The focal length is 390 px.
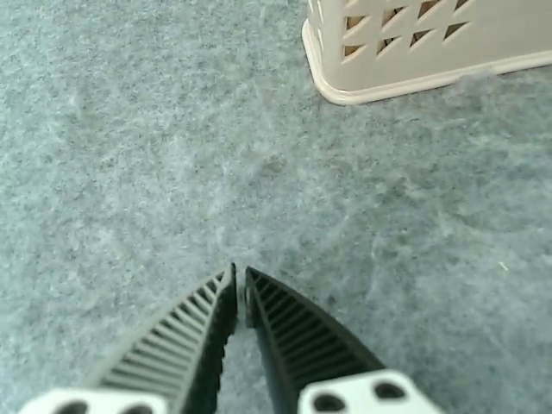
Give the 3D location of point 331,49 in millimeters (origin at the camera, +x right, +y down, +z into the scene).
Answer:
(26, -63, 161)

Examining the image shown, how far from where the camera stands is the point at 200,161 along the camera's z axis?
0.582 ft

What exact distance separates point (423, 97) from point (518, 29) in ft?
0.146

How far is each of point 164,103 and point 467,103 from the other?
0.140 m

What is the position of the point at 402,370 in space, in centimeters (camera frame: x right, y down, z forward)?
(4.7, 5.8, 13.7)

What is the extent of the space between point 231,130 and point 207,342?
113 millimetres

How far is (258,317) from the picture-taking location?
0.352 ft

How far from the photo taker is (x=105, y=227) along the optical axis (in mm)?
170

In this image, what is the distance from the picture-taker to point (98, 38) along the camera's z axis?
21.6 cm

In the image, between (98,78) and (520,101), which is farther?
(98,78)

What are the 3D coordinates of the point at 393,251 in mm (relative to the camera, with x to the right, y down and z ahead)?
(49, 19, 153)

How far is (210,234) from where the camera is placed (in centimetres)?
16.3

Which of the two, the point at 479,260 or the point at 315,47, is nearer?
the point at 479,260

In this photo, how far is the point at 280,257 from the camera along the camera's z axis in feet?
0.513

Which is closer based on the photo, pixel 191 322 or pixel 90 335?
pixel 191 322

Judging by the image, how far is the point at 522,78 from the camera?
175mm

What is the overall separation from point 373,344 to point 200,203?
0.088 metres

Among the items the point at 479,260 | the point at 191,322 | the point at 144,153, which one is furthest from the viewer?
the point at 144,153

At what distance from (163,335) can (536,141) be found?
0.163 m

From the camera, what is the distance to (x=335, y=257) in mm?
154

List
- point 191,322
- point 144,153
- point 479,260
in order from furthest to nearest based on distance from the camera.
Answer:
point 144,153 > point 479,260 > point 191,322

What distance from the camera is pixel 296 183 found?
0.551ft

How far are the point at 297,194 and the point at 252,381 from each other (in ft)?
0.244
